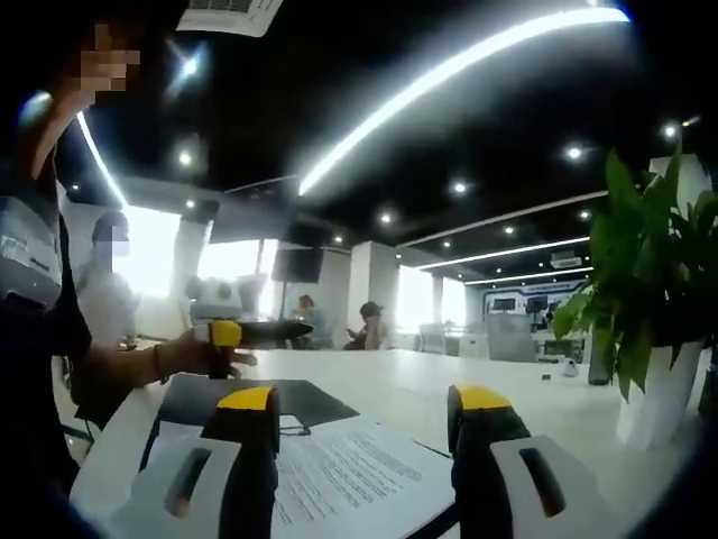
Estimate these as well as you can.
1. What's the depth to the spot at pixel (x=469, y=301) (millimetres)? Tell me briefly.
The depth of the spot at pixel (x=469, y=301) is 6048 millimetres.
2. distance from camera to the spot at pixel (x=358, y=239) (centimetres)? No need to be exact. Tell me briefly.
The distance from the camera to the spot at pixel (x=358, y=239) is 510 centimetres.
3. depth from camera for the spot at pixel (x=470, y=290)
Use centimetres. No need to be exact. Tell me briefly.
From where the picture was taken, the spot at pixel (x=470, y=290) is about 611 centimetres away.
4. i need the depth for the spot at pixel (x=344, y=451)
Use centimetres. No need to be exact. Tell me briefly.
Relative to the camera, the spot at pixel (x=344, y=451) sits at a depth of 22 centimetres.
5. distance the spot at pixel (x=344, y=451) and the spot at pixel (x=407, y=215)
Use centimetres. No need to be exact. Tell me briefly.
From the spot at pixel (x=344, y=451) to the spot at pixel (x=407, y=215) it is 412 centimetres.
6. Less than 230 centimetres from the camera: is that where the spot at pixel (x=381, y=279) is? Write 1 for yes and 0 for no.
0
